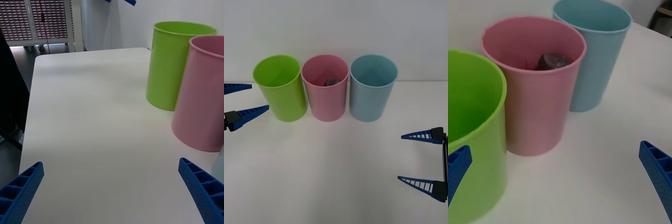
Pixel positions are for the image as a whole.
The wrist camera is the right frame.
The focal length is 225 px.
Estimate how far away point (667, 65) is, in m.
0.74
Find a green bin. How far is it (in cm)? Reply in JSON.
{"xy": [461, 131], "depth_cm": 39.7}
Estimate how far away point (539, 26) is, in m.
0.42
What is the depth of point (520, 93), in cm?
32.4
